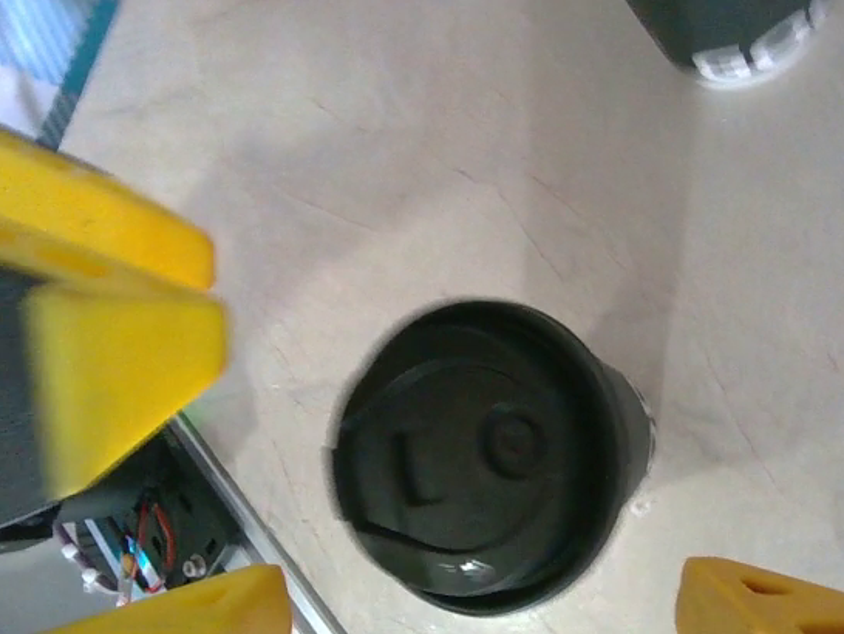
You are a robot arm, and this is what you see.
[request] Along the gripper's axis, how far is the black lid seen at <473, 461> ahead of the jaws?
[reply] Ignoring sideways offset, the black lid seen at <473, 461> is ahead of the fingertips along the tool axis by 6.3 cm.
